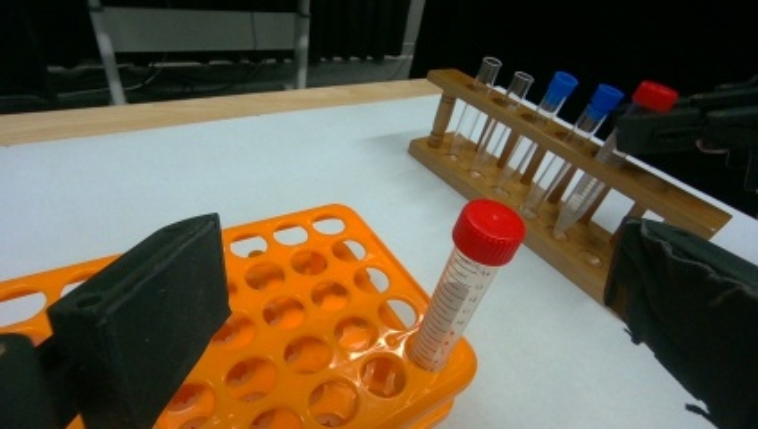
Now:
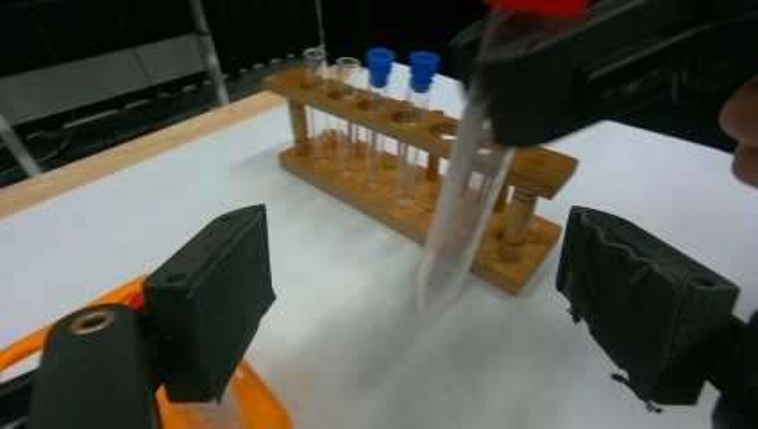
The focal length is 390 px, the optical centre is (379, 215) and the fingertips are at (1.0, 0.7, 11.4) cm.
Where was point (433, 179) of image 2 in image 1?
[555, 202]
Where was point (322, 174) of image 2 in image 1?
[453, 168]
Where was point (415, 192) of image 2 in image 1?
[539, 208]
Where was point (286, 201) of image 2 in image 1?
[414, 183]
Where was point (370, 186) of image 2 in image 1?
[496, 191]
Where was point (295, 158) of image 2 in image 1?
[427, 148]
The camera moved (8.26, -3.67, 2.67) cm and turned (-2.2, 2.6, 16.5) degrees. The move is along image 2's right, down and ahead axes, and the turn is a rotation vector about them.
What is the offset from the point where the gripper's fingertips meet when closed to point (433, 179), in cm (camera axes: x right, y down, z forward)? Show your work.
Same point in image 1: (555, 202)
Lens distortion: small
With the camera's turn undone = (555, 202) rotated by (2.2, -2.6, -16.5) degrees = (522, 141)
Shift in x = 522 − 433 = 89 px
Pixels from centre = 522 − 379 = 143 px
Depth = (focal length × move right − pixels from centre × move ahead) ÷ shift = (390 × 8.26 − 143 × 2.67) ÷ 89 = (3221.4 − 381.81) ÷ 89 = 2839.59 ÷ 89 = 31.9 cm
Right of the camera = (x − centre x) × depth ÷ focal length = (433 − 379) × 31.9 ÷ 390 = 4.4 cm
Down from the camera = (y − centre y) × depth ÷ focal length = (179 − 215) × 31.9 ÷ 390 = -2.9 cm
From the fingertips = (right, down, depth) − fingertips = (4.4, -2.9, 31.9) − (1.0, 0.7, 11.4) = (3.4, -3.6, 20.5) cm
Would the fingertips close on that exact spot? no
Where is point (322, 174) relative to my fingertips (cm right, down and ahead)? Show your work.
Same point in image 1: (453, 168)
Lens distortion: small
With the camera's turn undone = (453, 168) rotated by (2.2, -2.6, -16.5) degrees = (417, 137)
Shift in x = 417 − 322 = 95 px
Pixels from centre = 417 − 379 = 38 px
Depth = (focal length × move right − pixels from centre × move ahead) ÷ shift = (390 × 8.26 − 38 × 2.67) ÷ 95 = (3221.4 − 101.46) ÷ 95 = 3119.94 ÷ 95 = 32.8 cm
Right of the camera = (x − centre x) × depth ÷ focal length = (322 − 379) × 32.8 ÷ 390 = -4.8 cm
Down from the camera = (y − centre y) × depth ÷ focal length = (174 − 215) × 32.8 ÷ 390 = -3.4 cm
From the fingertips = (right, down, depth) − fingertips = (-4.8, -3.4, 32.8) − (1.0, 0.7, 11.4) = (-5.8, -4.1, 21.4) cm
Would the fingertips close on that exact spot? no
